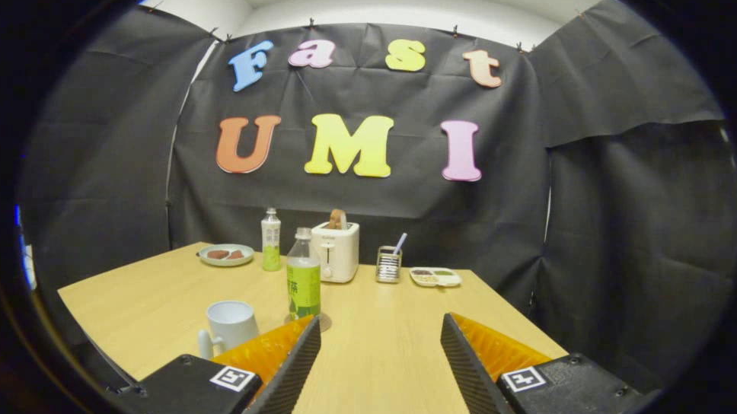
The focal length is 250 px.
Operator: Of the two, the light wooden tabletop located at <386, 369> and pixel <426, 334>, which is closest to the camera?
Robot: the light wooden tabletop located at <386, 369>
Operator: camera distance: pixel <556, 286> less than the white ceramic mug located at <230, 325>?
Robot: nope
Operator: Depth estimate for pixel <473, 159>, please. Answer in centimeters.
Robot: 93.3 cm
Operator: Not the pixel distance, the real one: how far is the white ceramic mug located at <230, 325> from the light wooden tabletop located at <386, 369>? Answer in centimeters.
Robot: 23.6 cm
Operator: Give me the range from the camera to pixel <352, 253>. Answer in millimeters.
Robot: 690 mm
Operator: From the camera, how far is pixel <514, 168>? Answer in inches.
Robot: 36.0 in
